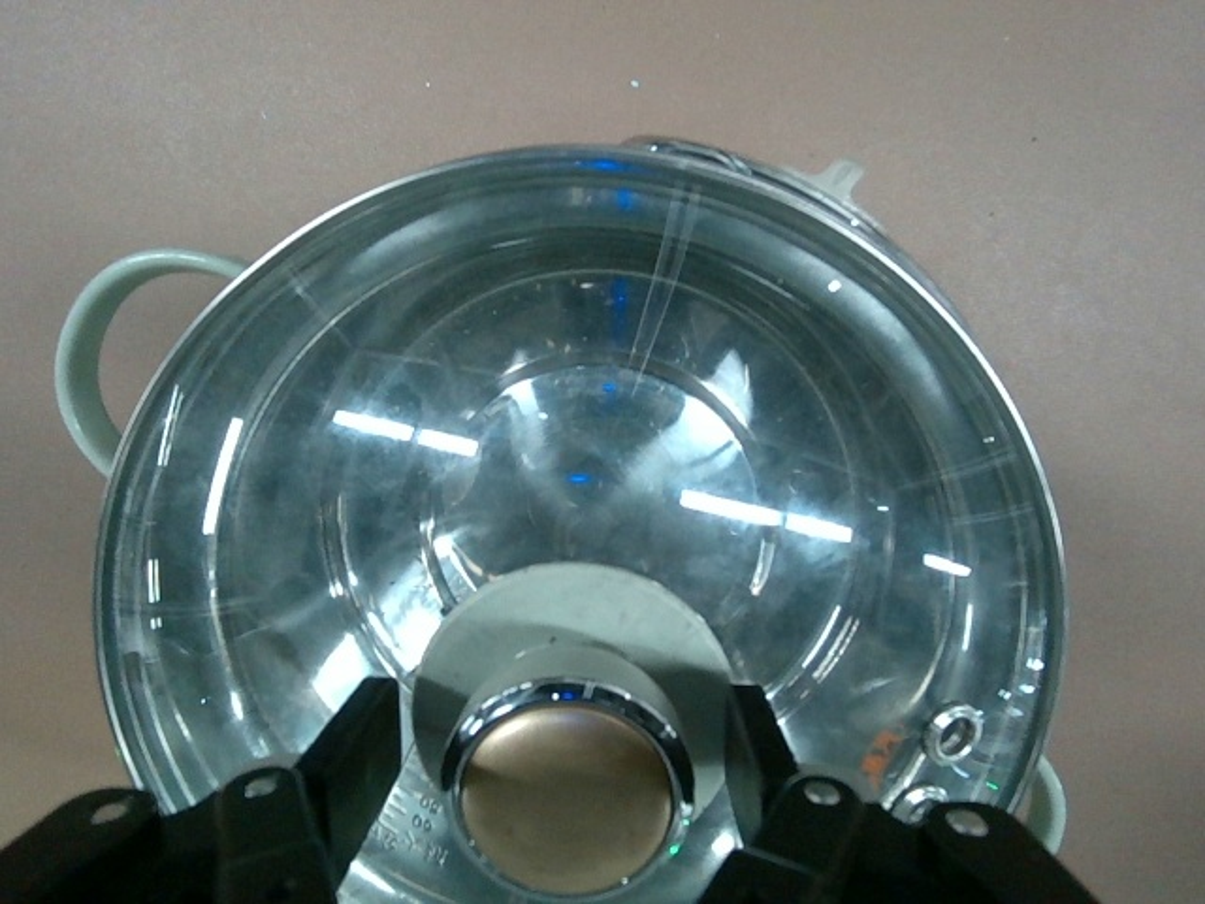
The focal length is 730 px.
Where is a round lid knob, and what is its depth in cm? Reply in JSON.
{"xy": [565, 790], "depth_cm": 12.7}
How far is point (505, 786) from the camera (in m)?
0.127
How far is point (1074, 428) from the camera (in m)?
0.300
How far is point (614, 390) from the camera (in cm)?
20.1
